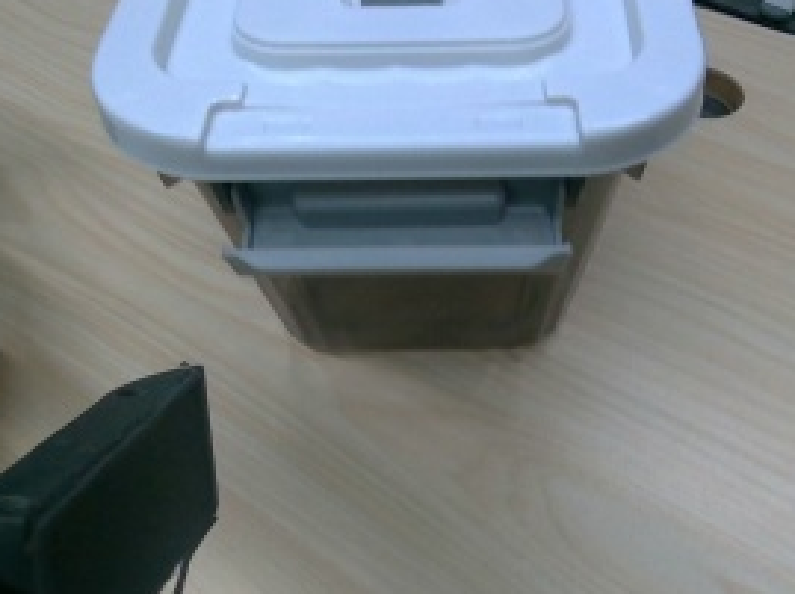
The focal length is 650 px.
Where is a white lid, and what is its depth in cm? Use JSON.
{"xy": [267, 87], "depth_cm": 17.7}
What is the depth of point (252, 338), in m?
0.286
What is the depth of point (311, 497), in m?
0.246
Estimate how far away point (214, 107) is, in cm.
16.9
